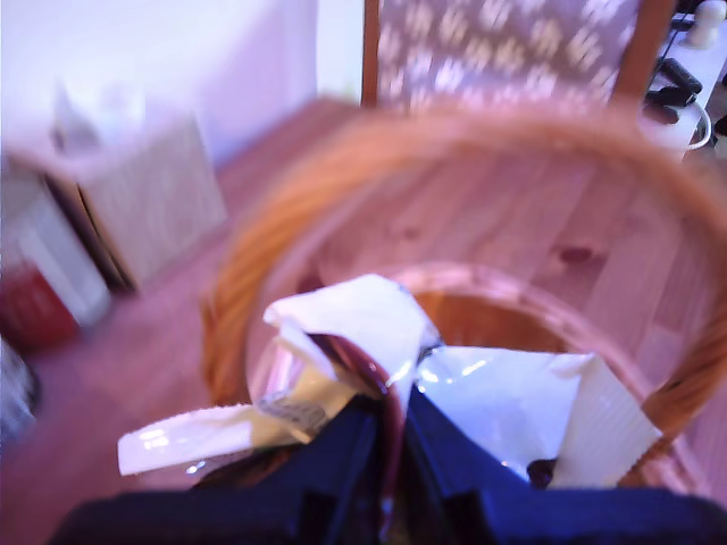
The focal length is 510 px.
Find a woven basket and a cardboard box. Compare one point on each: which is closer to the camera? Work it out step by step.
Woven basket: pixel (481, 307), depth ≈ 27.8 cm
Cardboard box: pixel (140, 198), depth ≈ 41.2 cm
Compare the depths: 27.8 < 41.2
Answer: woven basket
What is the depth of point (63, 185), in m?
0.378
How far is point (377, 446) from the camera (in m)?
0.106
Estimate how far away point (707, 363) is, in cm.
16.3
